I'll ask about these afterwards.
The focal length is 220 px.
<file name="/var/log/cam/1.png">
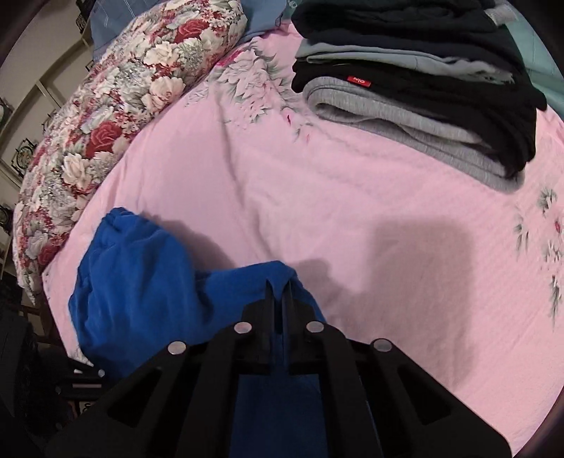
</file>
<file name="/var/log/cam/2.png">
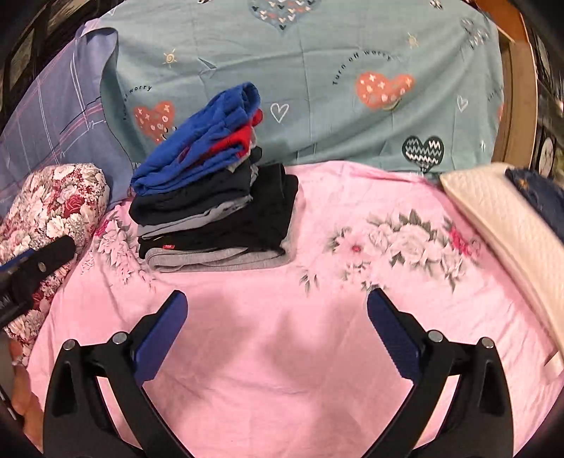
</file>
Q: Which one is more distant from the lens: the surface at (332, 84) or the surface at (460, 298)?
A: The surface at (332, 84)
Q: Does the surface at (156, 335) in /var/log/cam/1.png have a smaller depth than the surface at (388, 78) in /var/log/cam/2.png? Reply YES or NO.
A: YES
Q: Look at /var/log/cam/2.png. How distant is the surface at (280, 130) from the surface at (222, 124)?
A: Roughly 0.25m
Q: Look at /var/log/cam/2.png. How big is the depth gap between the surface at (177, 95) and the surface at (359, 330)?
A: Roughly 0.16m
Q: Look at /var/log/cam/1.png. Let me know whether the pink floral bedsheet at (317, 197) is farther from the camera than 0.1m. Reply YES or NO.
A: YES
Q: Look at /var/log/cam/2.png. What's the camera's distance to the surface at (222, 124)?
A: Roughly 0.25m
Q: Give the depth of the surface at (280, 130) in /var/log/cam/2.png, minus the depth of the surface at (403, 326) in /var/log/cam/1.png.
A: 0.35m
